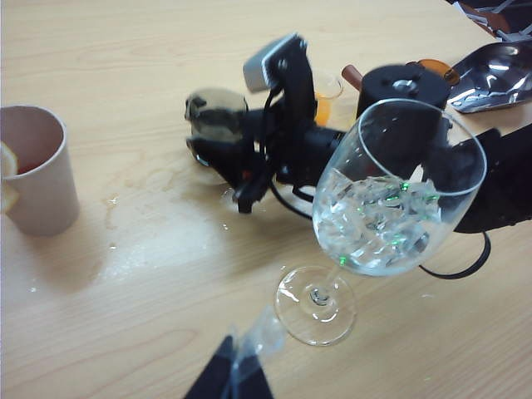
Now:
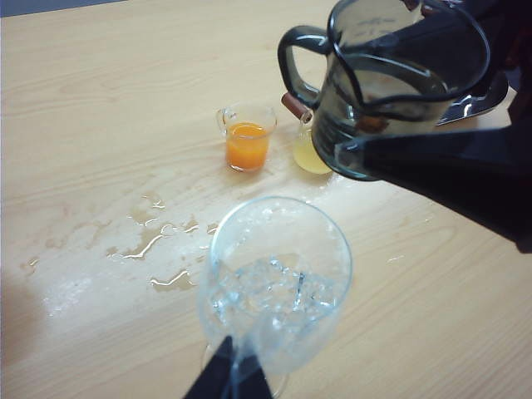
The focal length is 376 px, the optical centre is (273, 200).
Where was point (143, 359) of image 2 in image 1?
[221, 291]
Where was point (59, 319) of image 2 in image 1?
[141, 249]
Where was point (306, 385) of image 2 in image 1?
[377, 328]
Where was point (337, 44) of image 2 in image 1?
moved
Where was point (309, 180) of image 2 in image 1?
hidden
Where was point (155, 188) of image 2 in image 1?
hidden
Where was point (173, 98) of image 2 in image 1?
[236, 67]
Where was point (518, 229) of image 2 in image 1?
moved
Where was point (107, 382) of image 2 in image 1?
[188, 308]
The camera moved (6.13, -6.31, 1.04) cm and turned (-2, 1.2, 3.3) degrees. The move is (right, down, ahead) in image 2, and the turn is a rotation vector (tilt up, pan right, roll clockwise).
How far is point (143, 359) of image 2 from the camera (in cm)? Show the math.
In image 1: (221, 291)
Lens distortion: small
Without the rotation = (221, 291) rotated by (2, -1.2, -3.3) degrees = (218, 281)
Parallax in y = 281 − 359 = -78 px
Pixels from centre = 281 − 200 = 81 px
Depth = (focal length × move down − pixels from centre × move ahead) ÷ parallax = (376 × (-6.31) − 81 × 1.04) ÷ (-78) = (-2372.56 − 84.24) ÷ (-78) = -2456.8 ÷ (-78) = 31.5 cm
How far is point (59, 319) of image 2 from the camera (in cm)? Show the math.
In image 1: (141, 249)
Lens distortion: small
Without the rotation = (141, 249) rotated by (2, -1.2, -3.3) degrees = (135, 244)
Parallax in x = 135 − 59 = 76 px
Pixels from centre = 135 − 273 = -138 px
Depth = (focal length × move right − pixels from centre × move ahead) ÷ parallax = (376 × 6.13 − (-138) × 1.04) ÷ 76 = (2304.88 − (-143.52)) ÷ 76 = 2448.4 ÷ 76 = 32.2 cm
